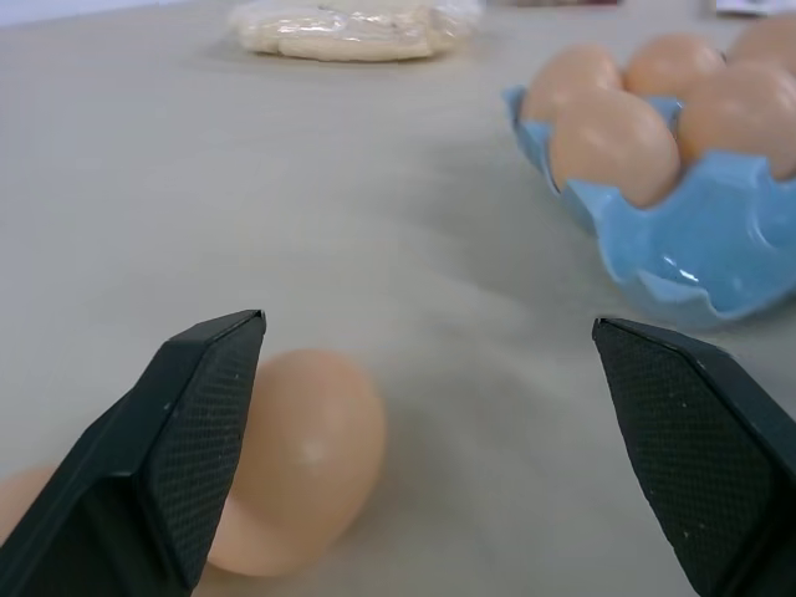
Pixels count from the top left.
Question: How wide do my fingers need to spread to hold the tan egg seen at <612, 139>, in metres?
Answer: 0.041 metres

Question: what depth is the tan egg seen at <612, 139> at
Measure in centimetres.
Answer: 16.0 centimetres

